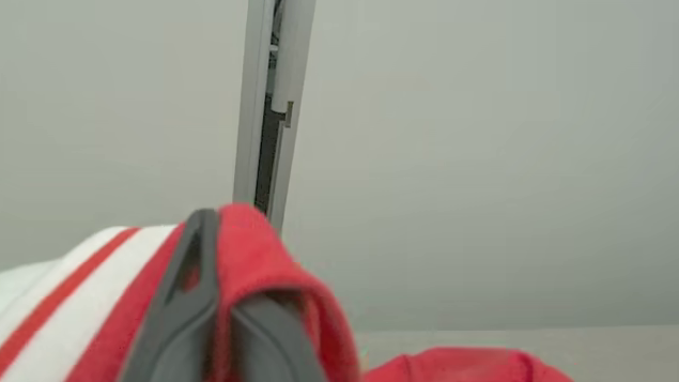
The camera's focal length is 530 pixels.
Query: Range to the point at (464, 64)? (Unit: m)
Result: Roughly 0.681 m
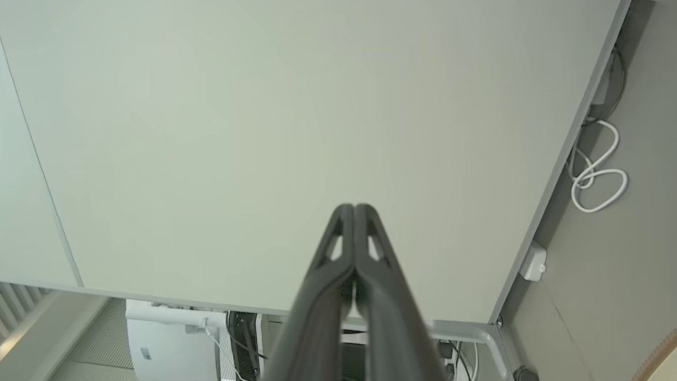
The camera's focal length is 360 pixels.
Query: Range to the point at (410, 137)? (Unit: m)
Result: Roughly 0.723 m
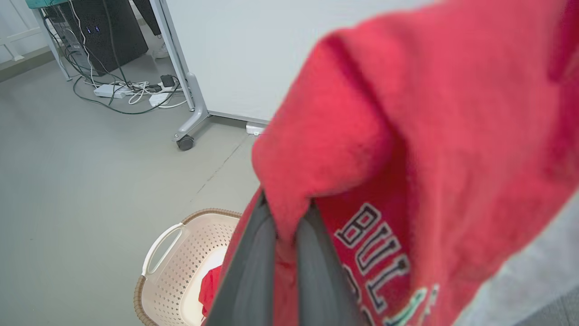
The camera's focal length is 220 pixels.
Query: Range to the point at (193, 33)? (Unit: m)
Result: Roughly 0.726 m
